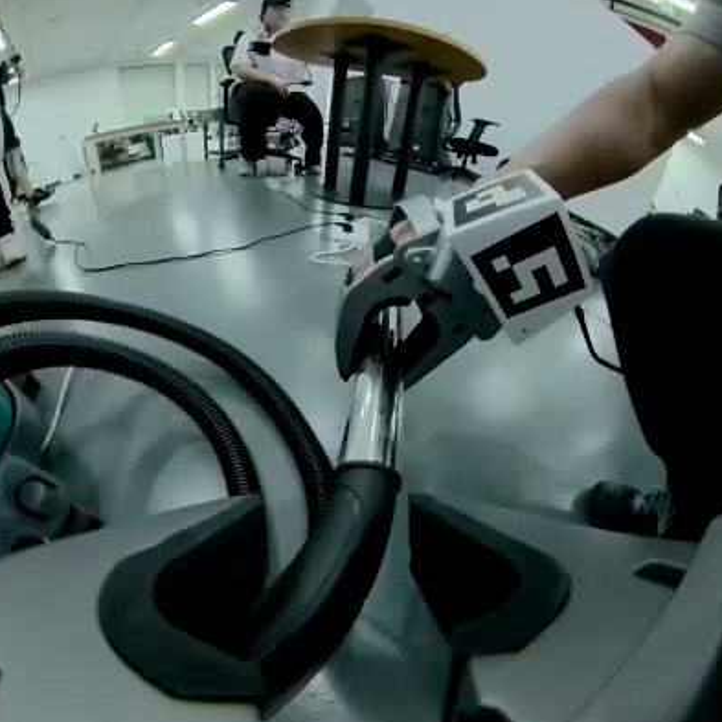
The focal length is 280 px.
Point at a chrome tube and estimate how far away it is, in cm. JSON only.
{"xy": [373, 425], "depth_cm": 18.9}
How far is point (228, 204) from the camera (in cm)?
113.2
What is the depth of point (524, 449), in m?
0.384
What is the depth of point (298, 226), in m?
0.949
